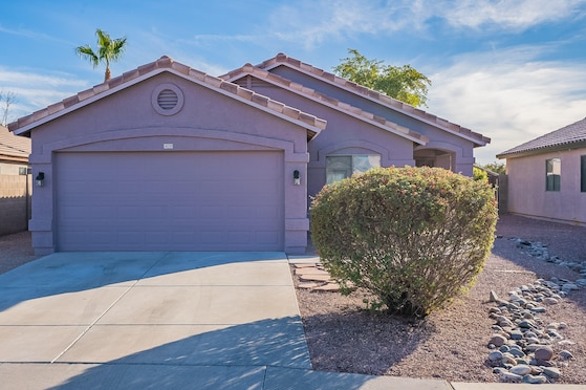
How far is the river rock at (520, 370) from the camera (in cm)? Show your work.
Opposite edges: (509, 370), (531, 370)
Actual size ≈ 20.2 cm
Size in pixels = 531 - 509 = 22 px
Focal length ≈ 470 px
Depth = focal length * actual size / size in pixels = 470 * 20.2 / 22 = 431.5 cm
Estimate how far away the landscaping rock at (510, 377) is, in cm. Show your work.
Opposite edges: (499, 376), (522, 378)
Actual size ≈ 20.1 cm
Size in pixels = sqrt((522 - 499)^2 + (378 - 376)^2) = 23 px
Depth = focal length * actual size / size in pixels = 470 * 20.1 / 23 = 410.7 cm
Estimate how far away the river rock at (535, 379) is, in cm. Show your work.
Opposite edges: (523, 379), (548, 380)
Actual size ≈ 21.6 cm
Size in pixels = sqrt((548 - 523)^2 + (380 - 379)^2) = 25 px
Depth = focal length * actual size / size in pixels = 470 * 21.6 / 25 = 406.1 cm
